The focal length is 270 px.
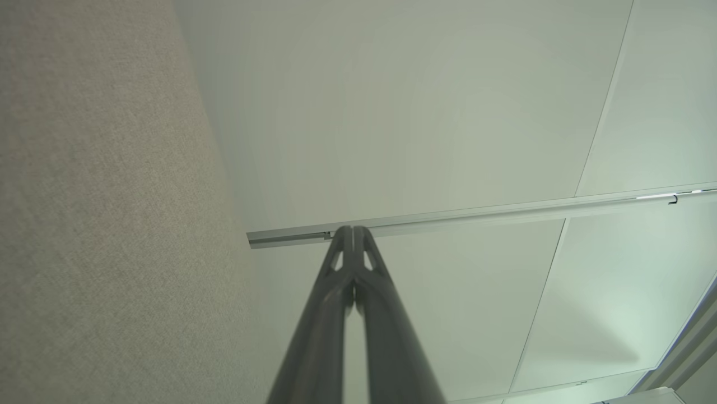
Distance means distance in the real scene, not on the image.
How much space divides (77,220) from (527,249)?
110.6 centimetres

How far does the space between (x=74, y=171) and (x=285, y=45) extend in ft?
1.863

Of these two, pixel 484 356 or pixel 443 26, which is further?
pixel 484 356

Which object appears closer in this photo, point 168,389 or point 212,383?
point 168,389

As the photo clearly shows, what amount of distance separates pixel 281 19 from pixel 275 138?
0.853 ft

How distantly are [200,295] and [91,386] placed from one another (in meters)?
0.131

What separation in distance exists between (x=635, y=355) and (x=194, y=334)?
6.354 ft

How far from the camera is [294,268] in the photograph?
2.880 feet

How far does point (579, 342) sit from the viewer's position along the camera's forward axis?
123.7 centimetres

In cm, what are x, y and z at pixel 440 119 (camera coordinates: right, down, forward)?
(21.2, -24.4, 71.9)

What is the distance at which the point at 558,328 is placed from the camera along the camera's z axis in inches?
46.15

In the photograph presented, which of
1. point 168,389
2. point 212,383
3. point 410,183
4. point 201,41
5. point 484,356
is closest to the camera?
point 168,389

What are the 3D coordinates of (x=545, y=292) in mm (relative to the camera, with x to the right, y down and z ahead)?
(733, 317, 1057)

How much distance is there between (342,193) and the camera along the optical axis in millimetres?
778

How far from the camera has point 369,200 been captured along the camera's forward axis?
796mm

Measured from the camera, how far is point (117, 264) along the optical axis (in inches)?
7.25

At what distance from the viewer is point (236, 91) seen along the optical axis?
634 mm

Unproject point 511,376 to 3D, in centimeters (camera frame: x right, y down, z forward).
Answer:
(72.1, 78.1, 126.1)

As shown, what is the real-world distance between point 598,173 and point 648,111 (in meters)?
0.219

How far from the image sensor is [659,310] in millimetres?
1196

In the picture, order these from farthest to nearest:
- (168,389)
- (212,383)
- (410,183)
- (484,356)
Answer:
(484,356) → (410,183) → (212,383) → (168,389)

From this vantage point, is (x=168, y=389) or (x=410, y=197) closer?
(x=168, y=389)

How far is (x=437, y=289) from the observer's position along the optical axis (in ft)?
3.208
